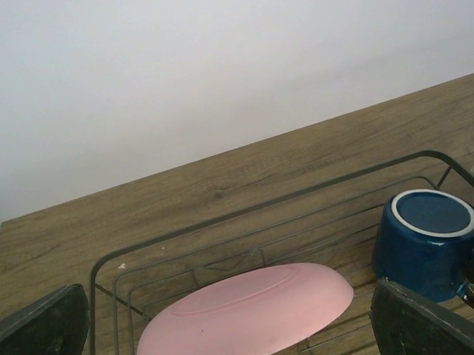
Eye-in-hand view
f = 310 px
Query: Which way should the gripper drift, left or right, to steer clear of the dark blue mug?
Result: left
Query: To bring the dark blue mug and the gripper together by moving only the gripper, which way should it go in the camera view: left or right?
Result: right
